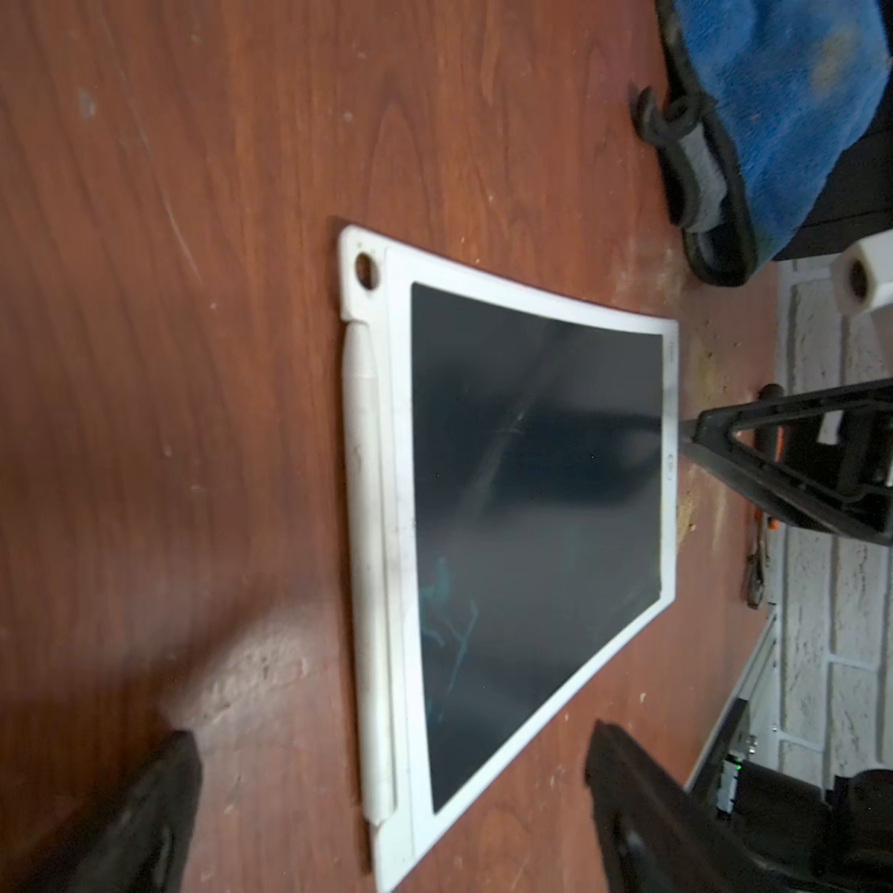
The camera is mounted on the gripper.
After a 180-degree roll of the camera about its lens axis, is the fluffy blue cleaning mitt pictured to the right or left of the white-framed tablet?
left
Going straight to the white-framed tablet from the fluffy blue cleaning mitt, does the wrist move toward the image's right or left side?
left
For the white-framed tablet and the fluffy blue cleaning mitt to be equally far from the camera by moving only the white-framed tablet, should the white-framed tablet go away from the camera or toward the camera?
away from the camera
